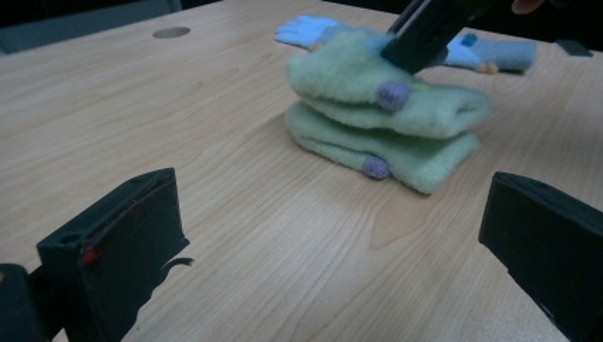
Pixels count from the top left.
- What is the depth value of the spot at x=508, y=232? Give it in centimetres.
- 8.0 cm
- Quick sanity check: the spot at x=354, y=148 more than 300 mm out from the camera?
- no
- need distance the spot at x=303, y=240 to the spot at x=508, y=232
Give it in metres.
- 0.095 m
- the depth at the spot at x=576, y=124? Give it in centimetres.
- 23.0 cm
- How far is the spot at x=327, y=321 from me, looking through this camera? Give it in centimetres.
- 12.6 cm
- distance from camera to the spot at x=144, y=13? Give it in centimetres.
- 147.8 cm
